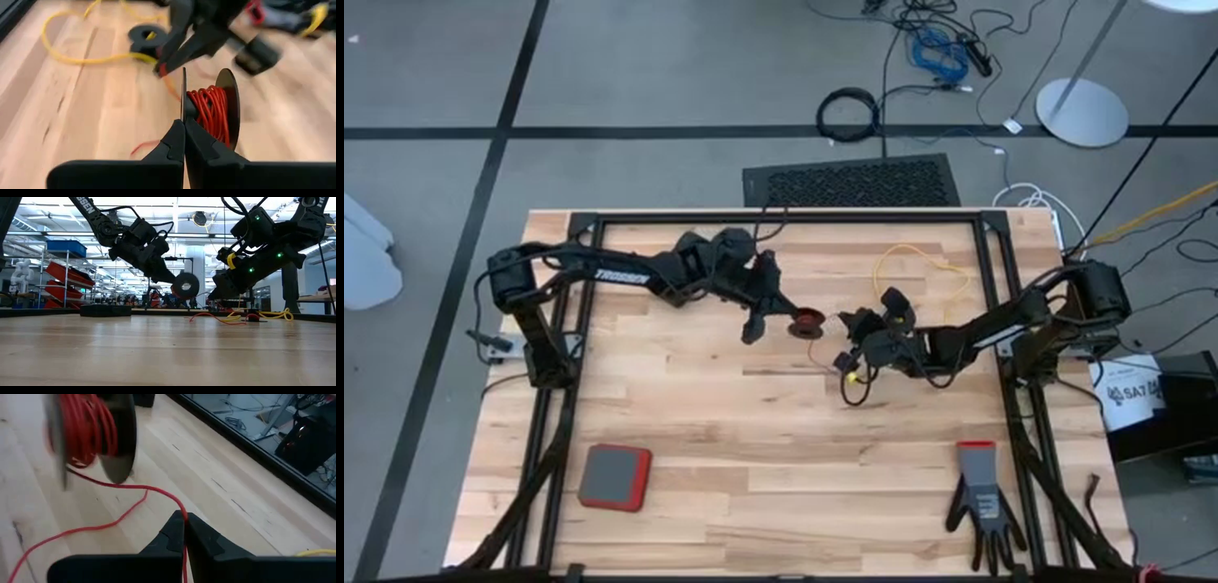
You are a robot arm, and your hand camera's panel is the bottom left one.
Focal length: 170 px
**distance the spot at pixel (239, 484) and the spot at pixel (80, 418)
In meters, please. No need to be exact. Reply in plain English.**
Straight-line distance, the spot at pixel (239, 484) to the spot at pixel (80, 418): 0.23 m.

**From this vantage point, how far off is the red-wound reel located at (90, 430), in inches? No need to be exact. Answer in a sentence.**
In camera coordinates, the red-wound reel located at (90, 430) has a depth of 4 in.

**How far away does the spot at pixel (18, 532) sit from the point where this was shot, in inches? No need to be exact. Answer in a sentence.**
The spot at pixel (18, 532) is at a depth of 5 in.

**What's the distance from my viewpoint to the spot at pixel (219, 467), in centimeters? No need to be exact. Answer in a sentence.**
From the lens, the spot at pixel (219, 467) is about 27 cm away.

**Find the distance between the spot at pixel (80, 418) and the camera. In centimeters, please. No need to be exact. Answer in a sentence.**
Relative to the camera, the spot at pixel (80, 418) sits at a depth of 9 cm.

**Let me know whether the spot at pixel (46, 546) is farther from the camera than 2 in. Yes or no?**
yes

